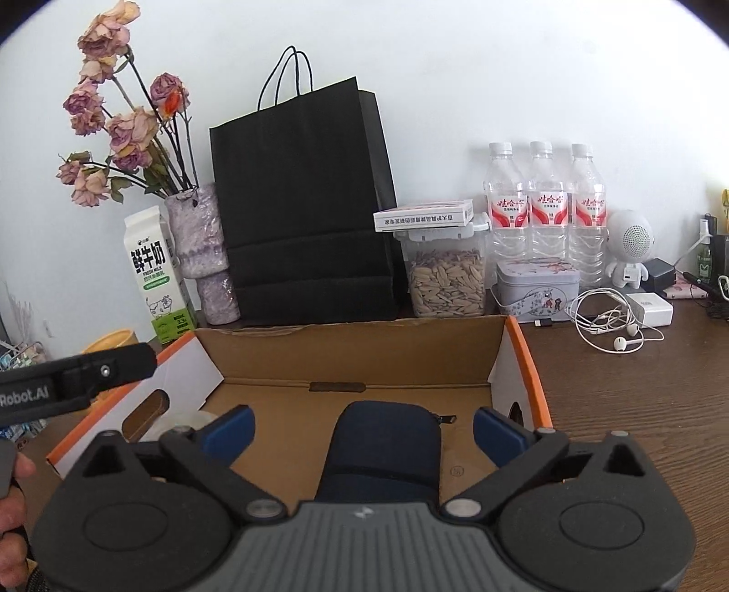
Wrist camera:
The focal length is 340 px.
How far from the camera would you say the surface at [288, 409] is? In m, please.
0.308 m.
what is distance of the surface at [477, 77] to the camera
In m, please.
0.374 m.
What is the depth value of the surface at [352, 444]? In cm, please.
20.4 cm.
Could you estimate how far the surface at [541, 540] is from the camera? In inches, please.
1.7 in.
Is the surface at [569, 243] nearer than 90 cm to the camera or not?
Yes.
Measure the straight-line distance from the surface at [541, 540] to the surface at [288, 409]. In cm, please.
28.7 cm.
